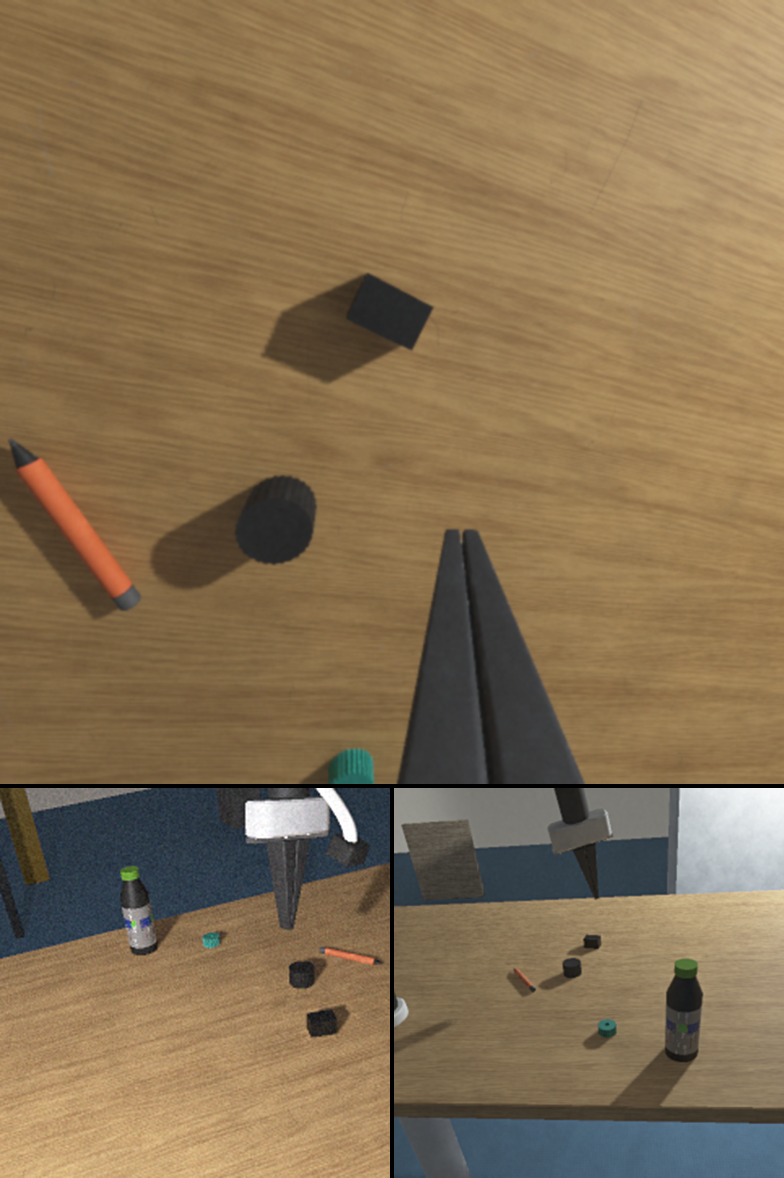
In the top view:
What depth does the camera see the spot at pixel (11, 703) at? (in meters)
0.265
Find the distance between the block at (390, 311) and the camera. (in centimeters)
20.6
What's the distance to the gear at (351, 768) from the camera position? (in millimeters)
290
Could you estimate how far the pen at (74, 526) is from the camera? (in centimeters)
23.2
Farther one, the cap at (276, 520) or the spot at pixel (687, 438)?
spot at pixel (687, 438)
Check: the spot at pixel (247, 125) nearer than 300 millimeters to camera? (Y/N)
Y.
